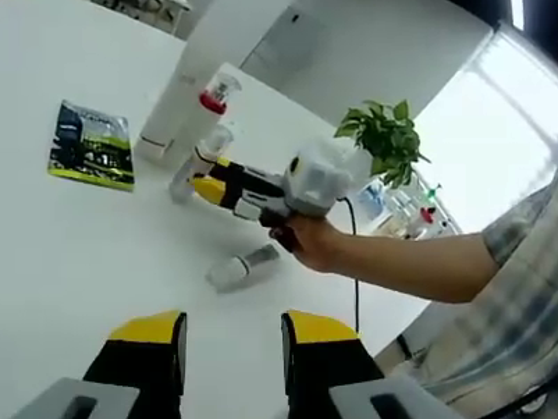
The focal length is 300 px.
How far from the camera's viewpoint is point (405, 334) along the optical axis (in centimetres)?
209.2

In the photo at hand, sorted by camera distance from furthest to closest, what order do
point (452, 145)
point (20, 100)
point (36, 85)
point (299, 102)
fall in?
point (299, 102), point (452, 145), point (36, 85), point (20, 100)

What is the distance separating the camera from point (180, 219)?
0.372 m

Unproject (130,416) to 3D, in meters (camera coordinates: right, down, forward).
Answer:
(-0.030, 0.048, 0.048)

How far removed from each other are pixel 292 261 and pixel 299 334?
1.331 feet

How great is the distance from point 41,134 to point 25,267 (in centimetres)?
18.9

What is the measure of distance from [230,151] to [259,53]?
3.450m

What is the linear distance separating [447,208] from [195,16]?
2891mm

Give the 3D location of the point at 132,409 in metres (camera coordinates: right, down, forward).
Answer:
(-0.031, 0.048, 0.051)

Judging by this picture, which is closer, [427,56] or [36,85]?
[36,85]

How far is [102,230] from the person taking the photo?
0.895 feet

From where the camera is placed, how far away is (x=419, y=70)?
7.650ft

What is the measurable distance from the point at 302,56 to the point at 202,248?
129.85 inches

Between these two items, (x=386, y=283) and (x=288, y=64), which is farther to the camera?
(x=288, y=64)

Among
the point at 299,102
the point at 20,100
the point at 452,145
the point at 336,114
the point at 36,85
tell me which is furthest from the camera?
the point at 299,102

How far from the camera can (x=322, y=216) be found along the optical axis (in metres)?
0.398

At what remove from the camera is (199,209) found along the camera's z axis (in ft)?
1.352

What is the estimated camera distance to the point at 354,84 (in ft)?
8.956

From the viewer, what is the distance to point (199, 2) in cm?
230.0

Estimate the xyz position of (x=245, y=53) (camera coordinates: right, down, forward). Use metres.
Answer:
(-0.307, -1.619, 2.753)

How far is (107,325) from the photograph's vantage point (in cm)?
21.7

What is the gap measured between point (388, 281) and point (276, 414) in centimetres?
21.8
